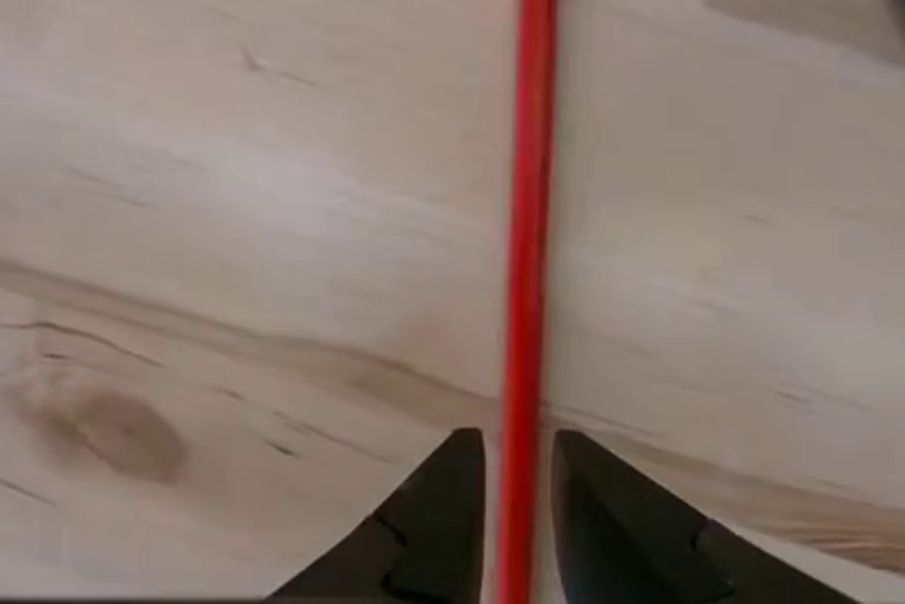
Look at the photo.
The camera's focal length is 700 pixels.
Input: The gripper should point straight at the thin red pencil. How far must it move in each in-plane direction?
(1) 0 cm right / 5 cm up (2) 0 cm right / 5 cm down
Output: (1) 0 cm right / 5 cm up
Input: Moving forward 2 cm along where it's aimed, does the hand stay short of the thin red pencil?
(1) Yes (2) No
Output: (1) Yes
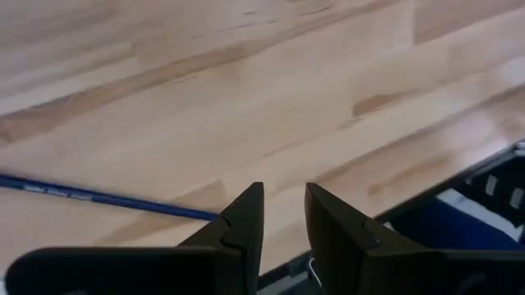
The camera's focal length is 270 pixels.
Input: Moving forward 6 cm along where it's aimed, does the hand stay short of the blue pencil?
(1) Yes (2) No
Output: (2) No
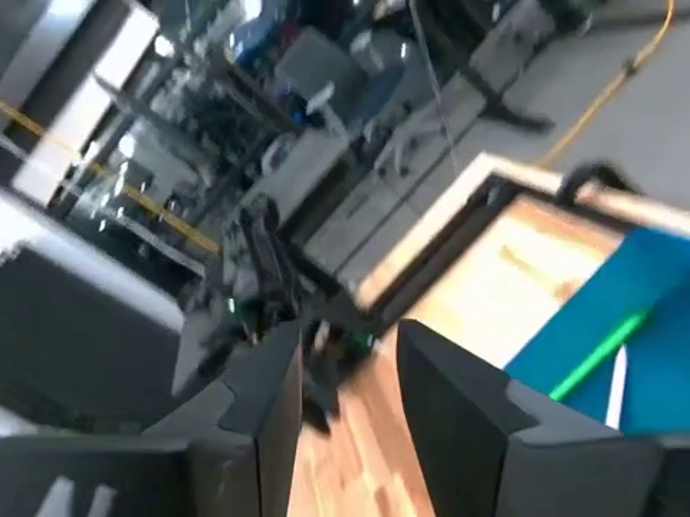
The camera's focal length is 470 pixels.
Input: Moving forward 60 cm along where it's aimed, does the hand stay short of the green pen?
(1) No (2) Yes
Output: (1) No
